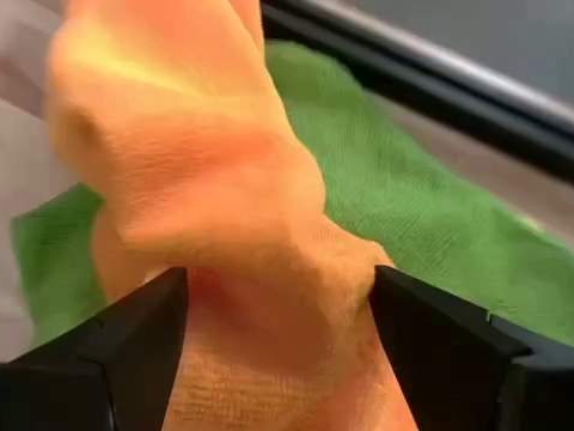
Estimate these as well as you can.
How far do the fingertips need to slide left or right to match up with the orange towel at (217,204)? 19mm left
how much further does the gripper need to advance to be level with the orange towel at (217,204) 9mm
